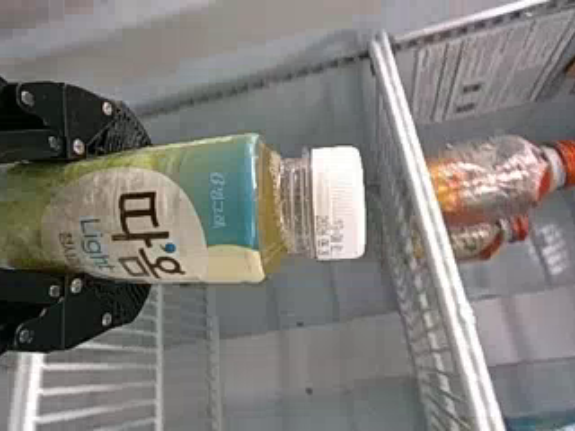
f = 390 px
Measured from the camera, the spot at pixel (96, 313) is 143 mm away.
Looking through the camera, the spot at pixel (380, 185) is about 576 mm away.
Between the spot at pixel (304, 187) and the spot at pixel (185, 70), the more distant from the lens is the spot at pixel (185, 70).
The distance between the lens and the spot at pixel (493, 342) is 506 mm.
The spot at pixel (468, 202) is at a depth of 304 mm.
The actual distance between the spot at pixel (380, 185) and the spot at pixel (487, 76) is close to 213 mm.
